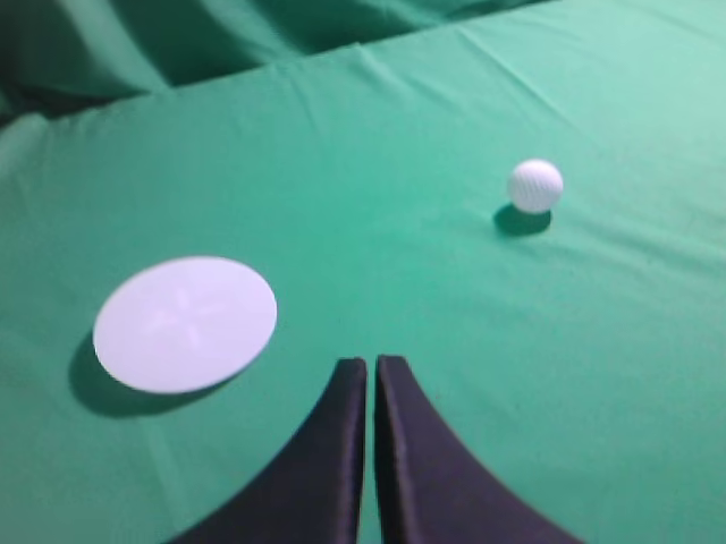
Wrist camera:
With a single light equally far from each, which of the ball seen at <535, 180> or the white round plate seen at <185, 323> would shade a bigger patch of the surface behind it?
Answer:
the white round plate
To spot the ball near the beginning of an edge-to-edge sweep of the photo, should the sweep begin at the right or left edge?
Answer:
right
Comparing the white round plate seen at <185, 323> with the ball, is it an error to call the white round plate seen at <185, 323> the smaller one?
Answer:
yes
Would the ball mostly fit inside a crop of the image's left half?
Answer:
no
